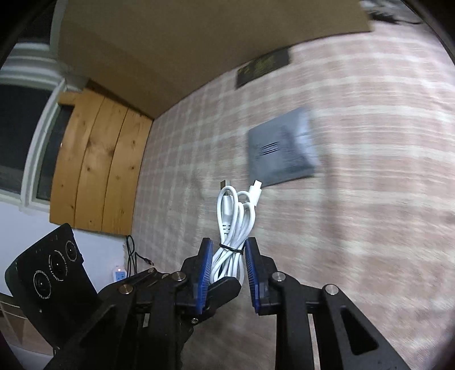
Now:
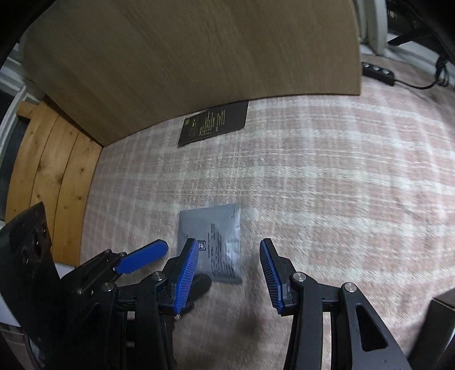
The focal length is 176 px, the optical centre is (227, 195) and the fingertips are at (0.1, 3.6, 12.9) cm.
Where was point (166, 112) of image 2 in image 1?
[219, 68]
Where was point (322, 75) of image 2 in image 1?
[341, 19]
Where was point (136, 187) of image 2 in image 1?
[197, 132]
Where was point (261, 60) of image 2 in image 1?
[292, 12]
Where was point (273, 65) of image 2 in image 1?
[303, 14]
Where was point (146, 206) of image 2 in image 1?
[210, 141]
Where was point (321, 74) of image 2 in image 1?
[340, 18]
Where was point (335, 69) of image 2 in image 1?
[348, 13]
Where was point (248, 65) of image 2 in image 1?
[282, 18]
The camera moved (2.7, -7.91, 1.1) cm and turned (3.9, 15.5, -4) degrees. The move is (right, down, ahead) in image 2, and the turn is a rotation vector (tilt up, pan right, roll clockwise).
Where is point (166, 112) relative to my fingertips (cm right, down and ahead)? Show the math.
Same point in image 1: (219, 68)
Lens distortion: too large to triangulate
Depth by eye ≈ 24.4 cm
Right of the camera ≈ -9.8 cm
Down from the camera ≈ -13.2 cm
From the fingertips = (right, down, depth) − fingertips = (-9.8, -13.2, 24.4) − (0.1, 3.6, 12.9) = (-9.9, -16.8, 11.5) cm
Between the fingers? no
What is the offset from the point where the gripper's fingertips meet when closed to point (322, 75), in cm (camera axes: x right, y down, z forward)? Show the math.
Same point in image 1: (341, 19)
Lens distortion: too large to triangulate
Depth by eye ≈ 13.5 cm
Right of the camera ≈ 10.1 cm
Down from the camera ≈ -12.9 cm
From the fingertips = (right, down, depth) − fingertips = (10.1, -12.9, 13.5) − (0.1, 3.6, 12.9) = (10.0, -16.5, 0.6) cm
Between the fingers? no
